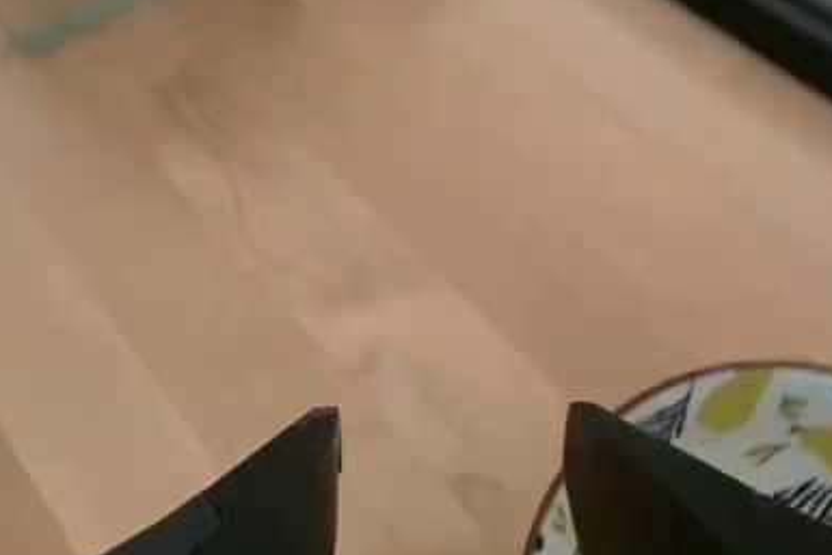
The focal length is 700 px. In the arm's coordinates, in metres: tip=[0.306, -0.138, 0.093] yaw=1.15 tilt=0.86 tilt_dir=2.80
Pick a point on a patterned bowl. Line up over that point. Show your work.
Patterned bowl: pixel (830, 439)
Going straight down, the gripper lands at: (446, 546)
Offset right in the picture ~ 0.092 m
Offset up in the picture ~ 0.017 m
Picture right, in the arm's axes = (cos(yaw), sin(yaw)) = (cos(1.15), sin(1.15)) = (0.408, 0.913)
Picture up, in the arm's axes = (-sin(yaw), cos(yaw)) = (-0.913, 0.408)
Move = offset right * picture right + offset up * picture up = 0.092 * (0.408, 0.913) + 0.017 * (-0.913, 0.408) = (0.022, 0.091) m
Goal = tip + move = (0.306, -0.138) + (0.022, 0.091) = (0.328, -0.047) m
Distance to move = sqrt(0.022**2 + 0.091**2) = 0.094 m
Lined up already (within 0.02 m)? 0.094 >= 0.02, so no
